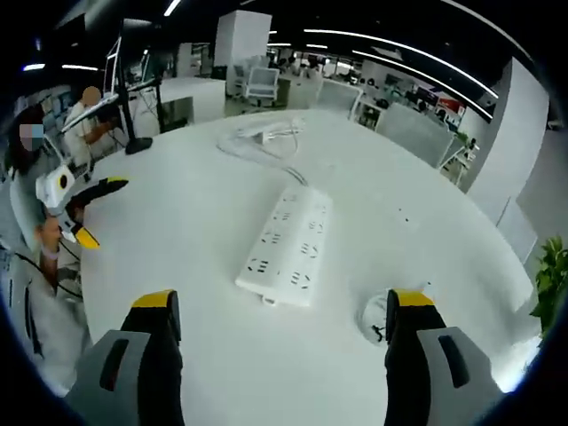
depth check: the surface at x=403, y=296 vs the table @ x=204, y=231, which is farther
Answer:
That's the table @ x=204, y=231.
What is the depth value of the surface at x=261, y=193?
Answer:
I'd estimate 36.1 cm.
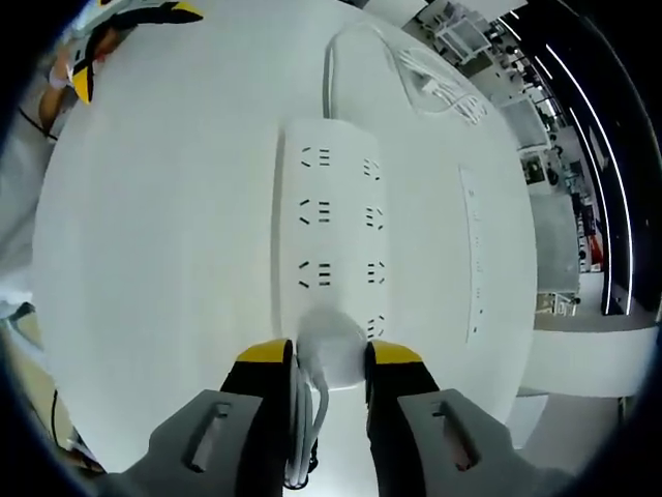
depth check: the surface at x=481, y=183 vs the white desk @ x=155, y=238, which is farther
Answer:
That's the surface at x=481, y=183.
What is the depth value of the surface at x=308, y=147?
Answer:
I'd estimate 16.6 cm.
